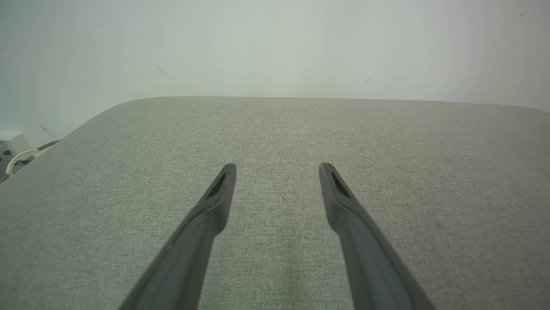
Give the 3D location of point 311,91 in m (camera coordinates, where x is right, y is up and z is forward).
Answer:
(0.104, 0.219, 0.575)

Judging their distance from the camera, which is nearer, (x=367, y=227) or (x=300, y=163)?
(x=367, y=227)

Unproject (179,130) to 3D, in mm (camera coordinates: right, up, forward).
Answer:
(-130, 56, 288)

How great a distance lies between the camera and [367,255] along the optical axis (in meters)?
0.066

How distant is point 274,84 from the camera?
56.5 cm

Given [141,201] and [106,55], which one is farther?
[106,55]

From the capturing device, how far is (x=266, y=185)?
208 millimetres

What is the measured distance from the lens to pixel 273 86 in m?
0.568

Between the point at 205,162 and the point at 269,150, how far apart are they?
0.242 feet

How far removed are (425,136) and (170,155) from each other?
332 mm

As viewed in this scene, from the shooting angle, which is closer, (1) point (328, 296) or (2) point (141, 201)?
(1) point (328, 296)

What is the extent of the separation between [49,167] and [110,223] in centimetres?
14.7

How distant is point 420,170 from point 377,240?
0.207 m

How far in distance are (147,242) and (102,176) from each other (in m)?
0.109

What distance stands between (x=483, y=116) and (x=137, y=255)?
542mm

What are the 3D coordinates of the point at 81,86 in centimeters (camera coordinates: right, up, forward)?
(-51.8, 23.1, 54.0)

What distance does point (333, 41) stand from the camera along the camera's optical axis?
0.508 metres

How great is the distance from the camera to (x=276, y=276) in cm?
15.2

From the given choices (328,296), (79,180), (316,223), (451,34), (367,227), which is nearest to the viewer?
(367,227)

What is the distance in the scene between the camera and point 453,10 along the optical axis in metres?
0.460

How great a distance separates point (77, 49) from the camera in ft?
1.608

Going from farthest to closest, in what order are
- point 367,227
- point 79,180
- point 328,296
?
point 79,180 > point 328,296 > point 367,227

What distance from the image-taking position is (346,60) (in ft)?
1.745
